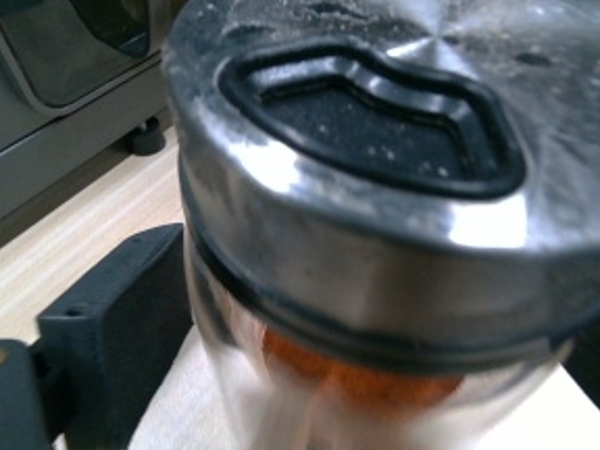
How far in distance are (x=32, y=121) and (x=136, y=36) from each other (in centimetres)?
4.8

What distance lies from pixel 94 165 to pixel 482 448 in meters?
0.15

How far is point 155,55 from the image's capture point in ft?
0.58

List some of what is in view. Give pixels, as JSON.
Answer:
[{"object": "silver-lidded jar", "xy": [442, 167]}]

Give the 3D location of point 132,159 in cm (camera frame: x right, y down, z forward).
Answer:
(-6.1, -2.4, 16.8)

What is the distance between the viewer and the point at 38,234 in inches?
5.62

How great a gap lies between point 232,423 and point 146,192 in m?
0.08

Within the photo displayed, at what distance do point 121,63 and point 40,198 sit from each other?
5.6 centimetres

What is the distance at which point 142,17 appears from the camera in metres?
0.17

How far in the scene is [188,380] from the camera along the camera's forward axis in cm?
11.4

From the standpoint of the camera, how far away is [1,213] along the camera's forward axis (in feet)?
0.49

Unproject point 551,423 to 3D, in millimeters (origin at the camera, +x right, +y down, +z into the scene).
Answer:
(61, 48, 106)

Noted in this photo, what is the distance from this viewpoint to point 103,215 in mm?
147

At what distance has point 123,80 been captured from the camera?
0.17 meters

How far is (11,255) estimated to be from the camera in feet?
0.45
